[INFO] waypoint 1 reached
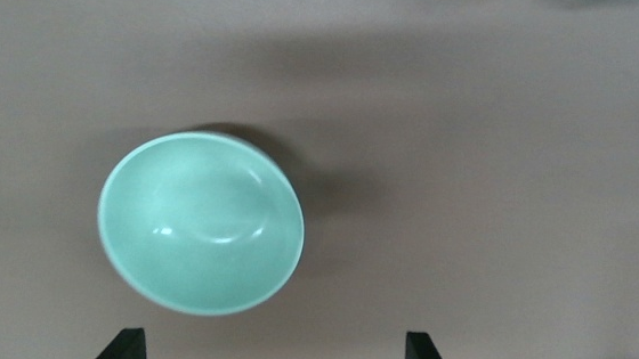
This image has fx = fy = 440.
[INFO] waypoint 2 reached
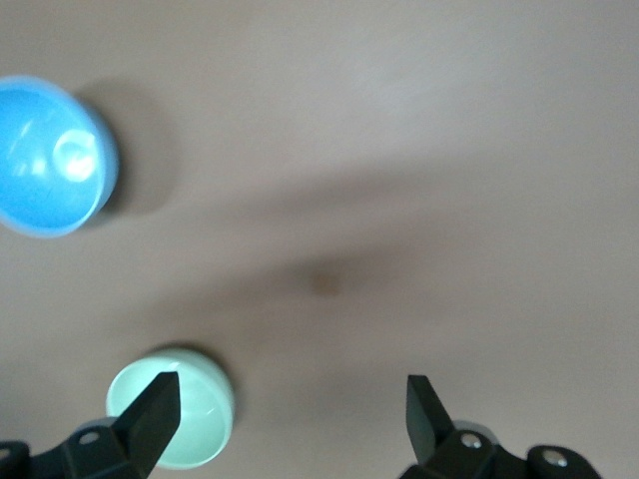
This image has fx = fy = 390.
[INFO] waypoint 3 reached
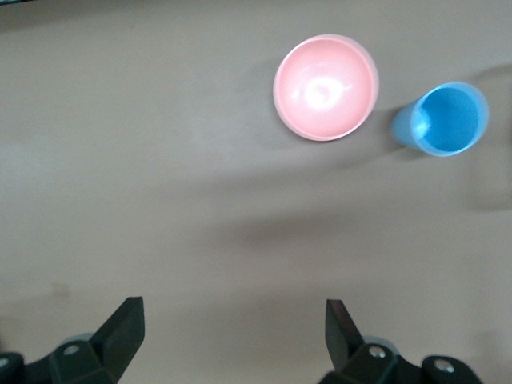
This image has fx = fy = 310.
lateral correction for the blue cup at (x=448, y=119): right
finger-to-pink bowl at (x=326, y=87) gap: 375 millimetres
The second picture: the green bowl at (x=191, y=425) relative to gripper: left by 131 millimetres / down by 172 millimetres / forward by 241 millimetres
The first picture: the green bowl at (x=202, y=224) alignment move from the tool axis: left by 69 millimetres / up by 6 millimetres
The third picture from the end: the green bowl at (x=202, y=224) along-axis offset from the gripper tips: 176 millimetres
